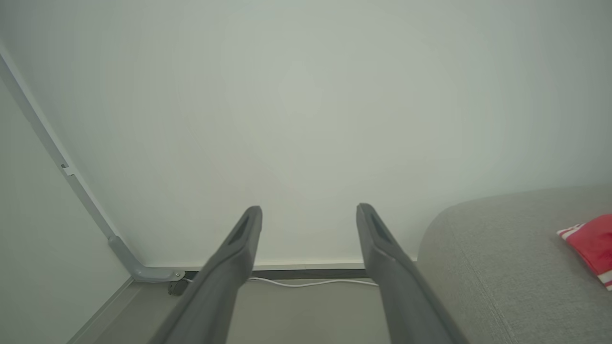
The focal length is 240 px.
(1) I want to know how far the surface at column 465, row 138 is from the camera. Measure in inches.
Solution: 18.7 inches
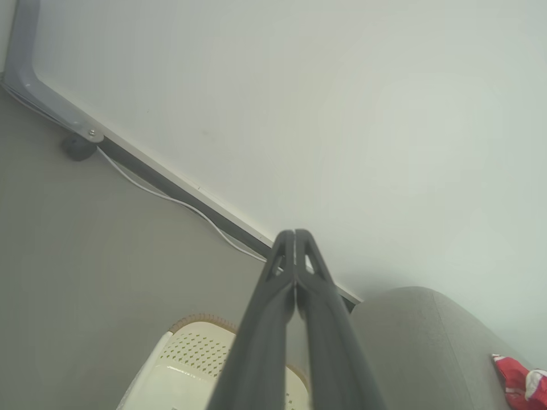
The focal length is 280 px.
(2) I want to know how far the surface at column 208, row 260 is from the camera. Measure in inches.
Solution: 27.0 inches
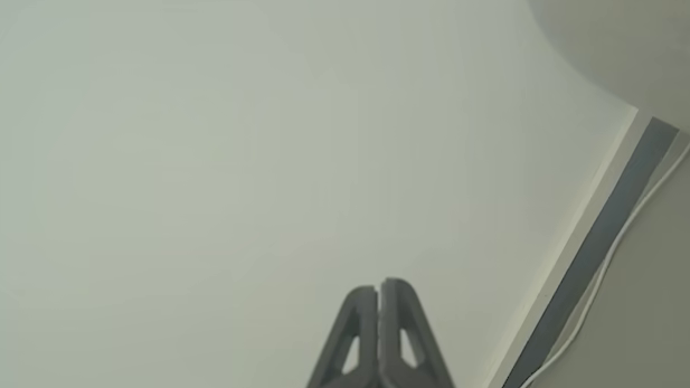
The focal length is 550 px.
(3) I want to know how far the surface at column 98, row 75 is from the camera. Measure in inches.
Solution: 21.5 inches
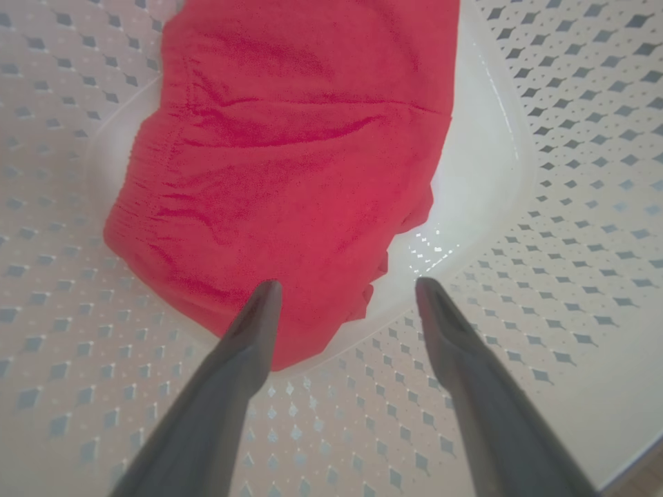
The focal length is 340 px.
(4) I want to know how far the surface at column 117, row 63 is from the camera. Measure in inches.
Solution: 5.5 inches
